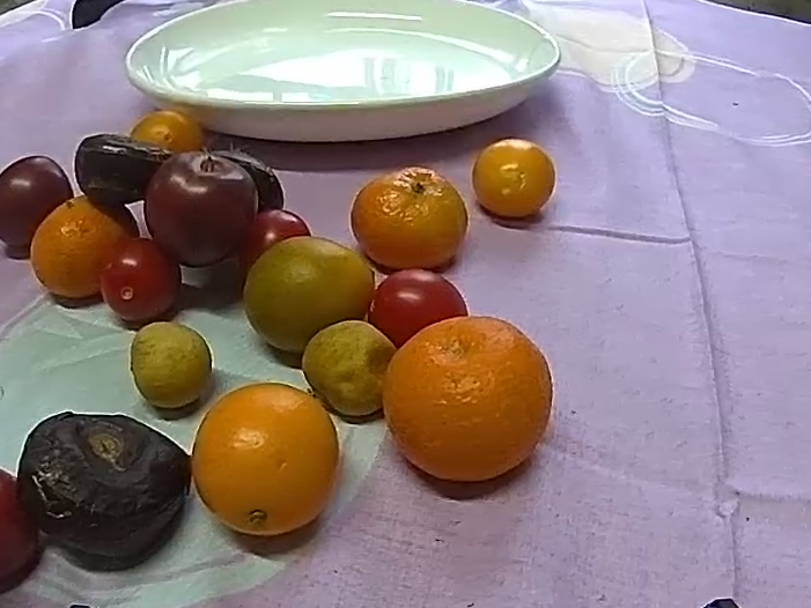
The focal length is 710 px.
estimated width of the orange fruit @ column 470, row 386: 4cm.
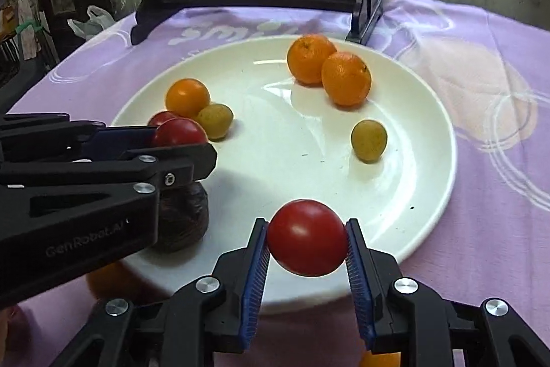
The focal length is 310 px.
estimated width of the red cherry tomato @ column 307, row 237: 3cm.
